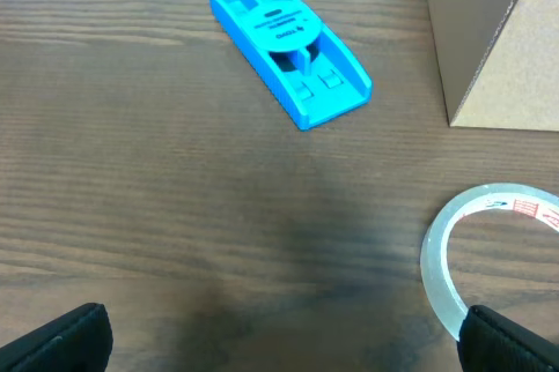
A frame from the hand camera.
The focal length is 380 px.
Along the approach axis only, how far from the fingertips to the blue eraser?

About 18 centimetres

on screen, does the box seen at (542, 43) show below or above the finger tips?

Above

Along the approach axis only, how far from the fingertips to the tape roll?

About 11 centimetres

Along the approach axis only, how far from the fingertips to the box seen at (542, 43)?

About 12 centimetres

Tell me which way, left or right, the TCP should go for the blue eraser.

Right

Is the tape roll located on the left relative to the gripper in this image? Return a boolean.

False

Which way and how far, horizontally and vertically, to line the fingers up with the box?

Right: 12 centimetres, then up: 6 centimetres

